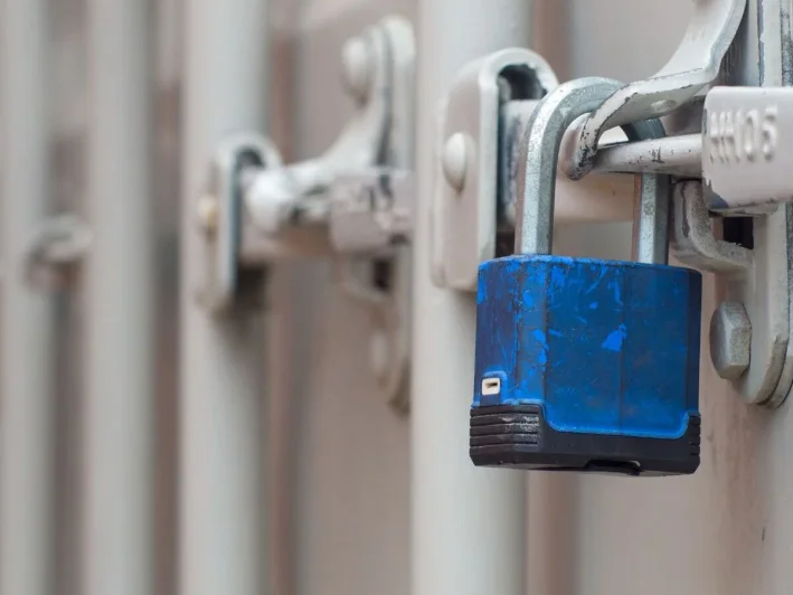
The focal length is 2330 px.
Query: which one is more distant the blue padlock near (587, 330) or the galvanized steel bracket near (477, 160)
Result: The galvanized steel bracket
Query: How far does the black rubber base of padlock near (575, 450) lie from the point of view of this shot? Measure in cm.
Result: About 57.3cm
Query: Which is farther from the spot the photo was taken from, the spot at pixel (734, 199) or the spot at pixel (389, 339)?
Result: The spot at pixel (389, 339)
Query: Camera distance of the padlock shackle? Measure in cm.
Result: About 60.0cm
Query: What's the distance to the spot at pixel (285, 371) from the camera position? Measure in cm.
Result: About 93.4cm
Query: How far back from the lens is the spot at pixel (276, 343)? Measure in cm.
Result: About 94.0cm
